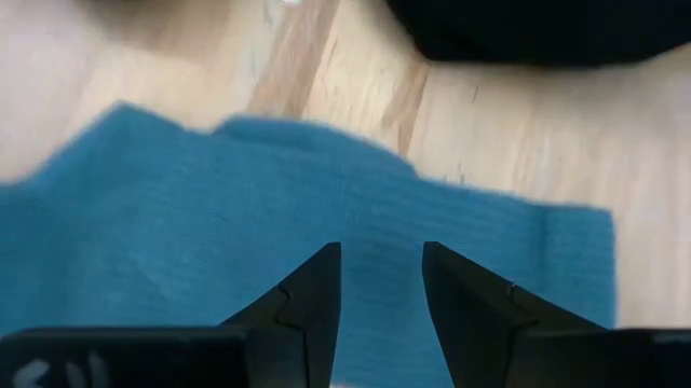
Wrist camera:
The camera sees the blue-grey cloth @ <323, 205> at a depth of 0.135 m.
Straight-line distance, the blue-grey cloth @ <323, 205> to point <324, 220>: 0.006 m.
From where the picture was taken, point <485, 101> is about 0.153 m away.
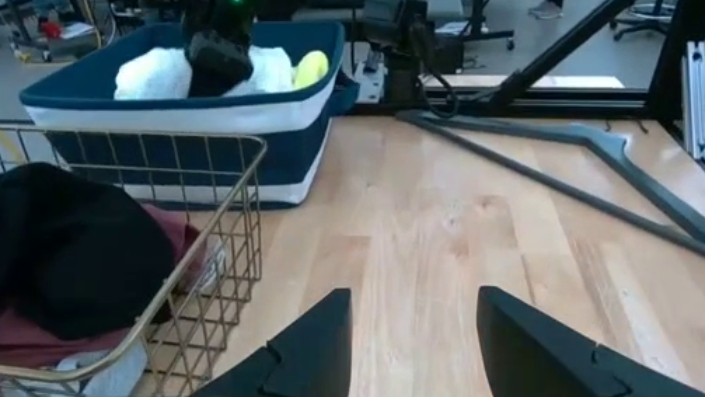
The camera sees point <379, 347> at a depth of 0.331 m.
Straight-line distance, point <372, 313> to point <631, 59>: 3.724 m.
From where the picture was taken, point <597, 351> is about 0.069 m away.
